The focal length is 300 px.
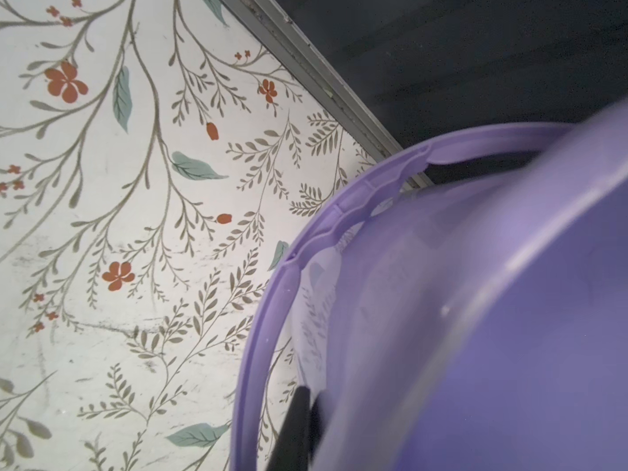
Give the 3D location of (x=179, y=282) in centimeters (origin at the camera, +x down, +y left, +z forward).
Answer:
(2.7, 8.2, 18.3)

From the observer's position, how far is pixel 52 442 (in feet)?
0.51

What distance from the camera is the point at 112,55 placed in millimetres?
151

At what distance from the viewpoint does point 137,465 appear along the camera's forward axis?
18.2cm

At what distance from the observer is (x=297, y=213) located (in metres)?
0.23

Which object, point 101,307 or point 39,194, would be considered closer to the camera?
point 39,194

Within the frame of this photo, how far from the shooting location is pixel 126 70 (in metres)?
0.15

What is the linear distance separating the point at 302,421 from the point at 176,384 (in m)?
0.15

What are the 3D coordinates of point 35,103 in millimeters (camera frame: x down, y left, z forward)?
(-56, 127, 137)

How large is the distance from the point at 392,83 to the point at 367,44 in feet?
0.14

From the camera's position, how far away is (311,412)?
0.300ft

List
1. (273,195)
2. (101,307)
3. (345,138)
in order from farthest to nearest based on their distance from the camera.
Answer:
1. (345,138)
2. (273,195)
3. (101,307)

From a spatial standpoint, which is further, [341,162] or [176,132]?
[341,162]

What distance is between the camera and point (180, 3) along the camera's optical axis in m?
0.17

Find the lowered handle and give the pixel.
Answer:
(262, 334)

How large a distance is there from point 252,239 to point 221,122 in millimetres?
73

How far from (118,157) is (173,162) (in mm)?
27

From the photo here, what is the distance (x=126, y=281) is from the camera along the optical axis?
167 millimetres
